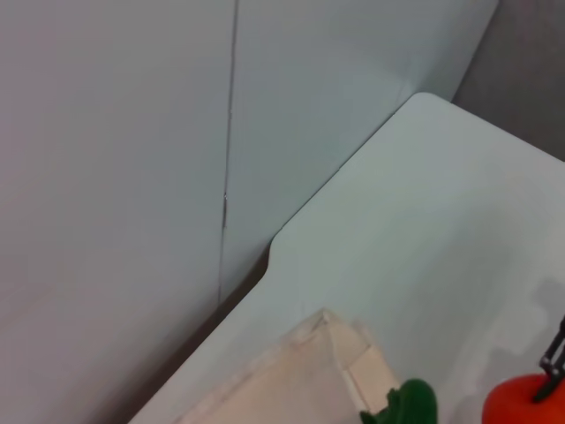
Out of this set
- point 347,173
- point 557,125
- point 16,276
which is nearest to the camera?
point 16,276

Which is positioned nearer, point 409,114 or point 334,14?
point 334,14

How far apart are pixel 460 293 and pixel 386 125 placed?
27.1 cm

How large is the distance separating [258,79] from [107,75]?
15.0 cm

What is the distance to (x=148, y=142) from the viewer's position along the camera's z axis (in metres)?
0.326

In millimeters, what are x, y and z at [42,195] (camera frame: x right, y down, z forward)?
(-119, -10, 276)

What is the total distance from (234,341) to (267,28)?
31.5cm

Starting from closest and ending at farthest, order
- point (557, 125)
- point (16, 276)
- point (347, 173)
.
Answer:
point (16, 276), point (347, 173), point (557, 125)

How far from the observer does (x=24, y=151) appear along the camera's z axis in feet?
0.822

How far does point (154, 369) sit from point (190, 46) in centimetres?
33.9

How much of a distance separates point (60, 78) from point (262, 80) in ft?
0.603

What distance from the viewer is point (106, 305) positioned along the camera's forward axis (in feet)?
1.270

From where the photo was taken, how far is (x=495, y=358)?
1.854 ft

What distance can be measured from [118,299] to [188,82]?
171 mm

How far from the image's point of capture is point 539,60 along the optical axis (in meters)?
1.004

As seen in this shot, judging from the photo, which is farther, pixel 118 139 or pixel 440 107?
pixel 440 107

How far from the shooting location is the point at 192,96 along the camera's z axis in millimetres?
338

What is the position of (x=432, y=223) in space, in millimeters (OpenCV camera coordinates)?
(192, 11, 667)

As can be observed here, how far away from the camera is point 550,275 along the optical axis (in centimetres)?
63.5

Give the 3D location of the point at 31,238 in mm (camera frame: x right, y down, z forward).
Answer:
(-129, 13, 286)

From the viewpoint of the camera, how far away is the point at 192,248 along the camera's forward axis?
1.495ft

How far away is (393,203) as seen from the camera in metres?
0.680
